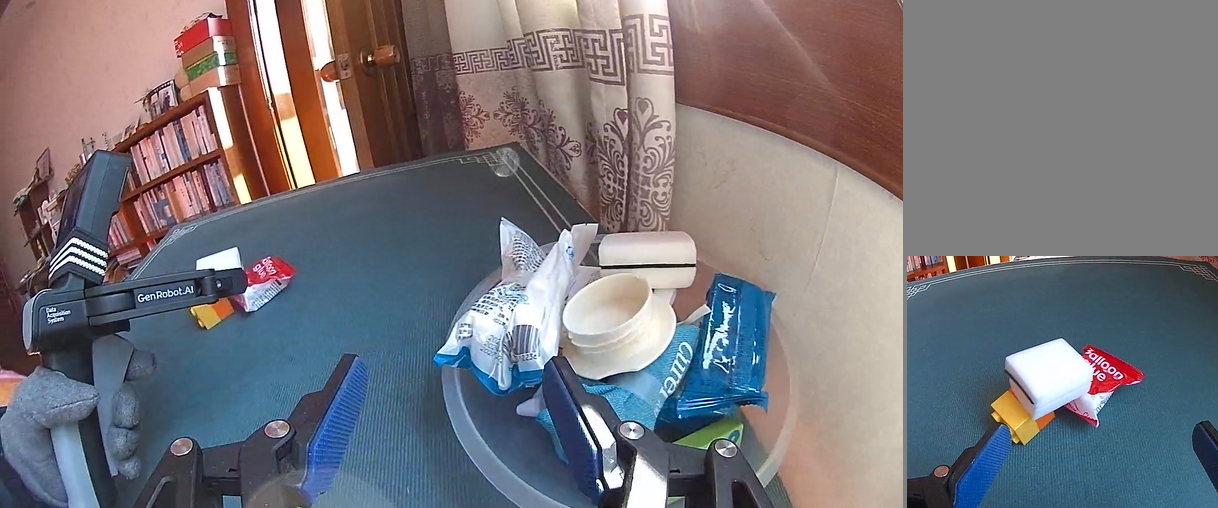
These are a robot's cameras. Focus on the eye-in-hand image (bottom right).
Depth-wise, of the red balloon-glue packet at <1112, 374> and the white sponge at <1049, 378>, the nearer is the white sponge.
The spot at <963, 433> sits 7.6in from the camera.
From the viewpoint of this photo, the spot at <1136, 397> is 8.0in away.
Looking at the spot at <1063, 456> and the spot at <1196, 268>, the camera sits closer to the spot at <1063, 456>.
The spot at <919, 308> appears at a camera distance of 13.3in.
A string stretched from the white sponge at <1049, 378> to the spot at <946, 399> would measure 5.4in.
Depth comparison of the spot at <946, 399> and the spot at <1021, 406>: the farther is the spot at <946, 399>.
